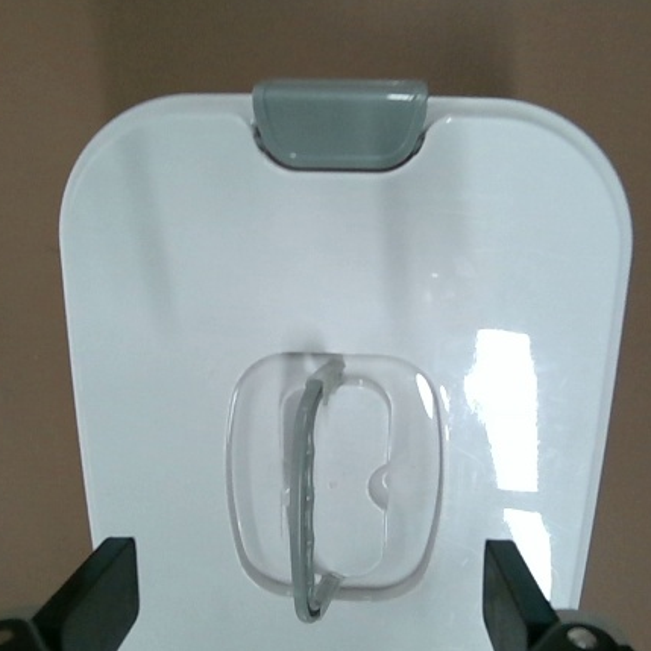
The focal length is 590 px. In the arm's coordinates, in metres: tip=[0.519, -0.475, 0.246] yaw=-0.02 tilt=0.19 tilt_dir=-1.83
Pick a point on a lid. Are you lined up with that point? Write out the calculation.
Lid: pixel (345, 369)
Going straight down, the gripper lands at: (334, 432)
Error right in the image ≈ 0.005 m
Error up in the image ≈ 0.028 m
Image right, in the arm's axes = (cos(yaw), sin(yaw)) = (cos(-0.02), sin(-0.02)) = (1.000, -0.020)
Image up, in the arm's axes = (-sin(yaw), cos(yaw)) = (0.020, 1.000)
Move = error right · image right + error up · image up = 0.005 · (1.000, -0.020) + 0.028 · (0.020, 1.000) = (0.006, 0.028) m
Target = tip + move = (0.519, -0.475) + (0.006, 0.028) = (0.525, -0.447) m
Length of the move = √(0.006² + 0.028²) = 0.029 m
Lined up (within 0.02 m)? 0.029 ≥ 0.02, so no
